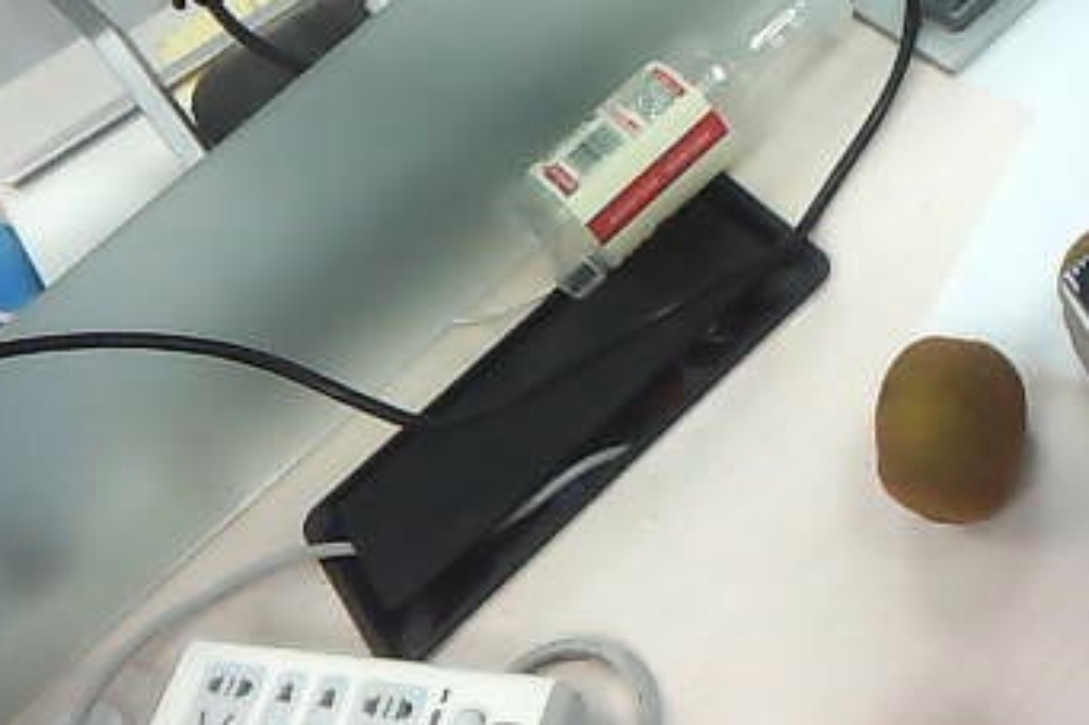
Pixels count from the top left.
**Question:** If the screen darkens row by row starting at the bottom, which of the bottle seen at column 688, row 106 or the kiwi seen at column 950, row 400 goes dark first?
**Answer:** The kiwi.

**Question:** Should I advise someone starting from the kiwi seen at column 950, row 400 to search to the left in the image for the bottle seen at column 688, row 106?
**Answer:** Yes.

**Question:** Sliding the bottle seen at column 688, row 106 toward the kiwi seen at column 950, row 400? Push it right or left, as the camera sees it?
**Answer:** Right.

